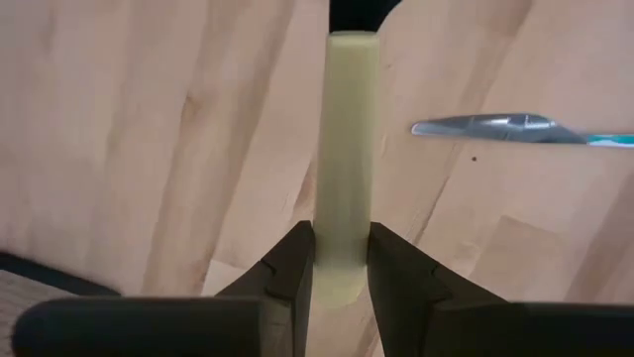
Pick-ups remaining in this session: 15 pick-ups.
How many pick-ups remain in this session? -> There are 15 pick-ups remaining in this session.
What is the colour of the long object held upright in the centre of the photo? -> Pale cream or yellow
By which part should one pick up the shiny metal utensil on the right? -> By its teal end
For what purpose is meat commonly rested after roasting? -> To retain its juices
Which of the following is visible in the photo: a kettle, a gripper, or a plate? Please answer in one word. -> Gripper
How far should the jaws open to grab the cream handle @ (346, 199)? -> 15 millimetres
